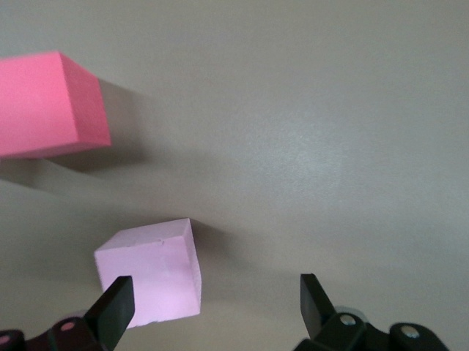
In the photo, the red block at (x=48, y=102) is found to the left of the gripper.
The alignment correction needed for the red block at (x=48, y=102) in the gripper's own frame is 11.1 centimetres to the left and 10.5 centimetres up.
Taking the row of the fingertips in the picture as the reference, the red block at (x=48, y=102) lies above it.
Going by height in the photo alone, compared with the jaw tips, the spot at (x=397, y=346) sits lower.
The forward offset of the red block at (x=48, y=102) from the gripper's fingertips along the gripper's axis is 3.3 centimetres.
